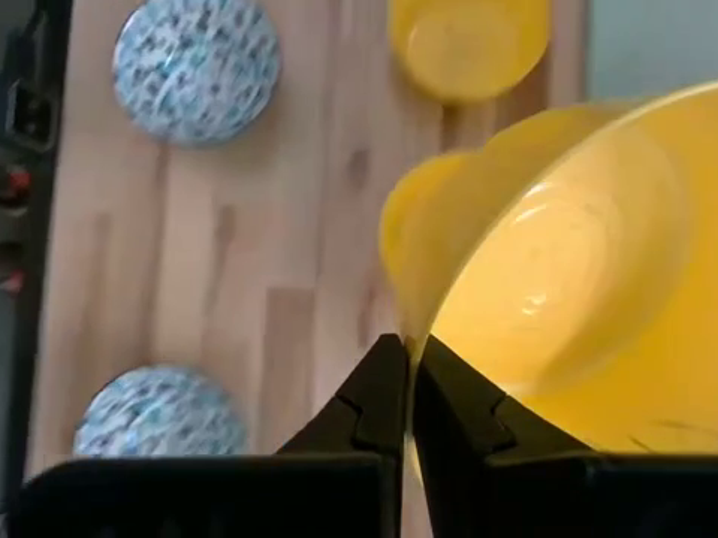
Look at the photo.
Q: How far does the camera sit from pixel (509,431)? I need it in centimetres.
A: 6.2 centimetres
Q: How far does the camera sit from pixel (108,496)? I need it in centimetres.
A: 3.5 centimetres
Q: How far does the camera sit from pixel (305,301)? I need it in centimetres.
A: 39.7 centimetres
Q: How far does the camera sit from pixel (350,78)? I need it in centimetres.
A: 40.4 centimetres
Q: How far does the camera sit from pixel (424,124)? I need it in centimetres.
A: 39.9 centimetres
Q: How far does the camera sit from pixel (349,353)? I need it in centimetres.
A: 39.4 centimetres
